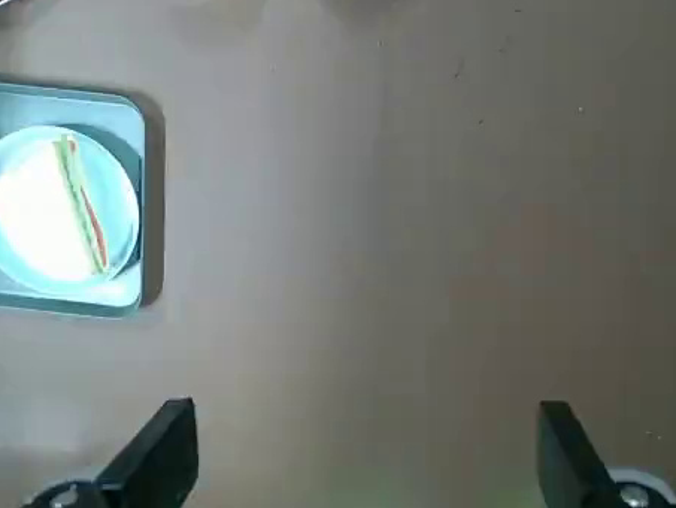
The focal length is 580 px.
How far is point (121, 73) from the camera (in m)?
0.613
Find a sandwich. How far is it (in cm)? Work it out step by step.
Pixel: (38, 203)
Edges: (17, 167), (94, 275)
Size in pixels = √((94 − 17)² + (275 − 167)²) = 133 px
Actual size ≈ 13.2 cm
Depth = focal length × actual size / size in pixels = 580 × 13.2 / 133 = 57.6 cm
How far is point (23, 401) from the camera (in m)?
0.690
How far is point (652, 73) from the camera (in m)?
0.590
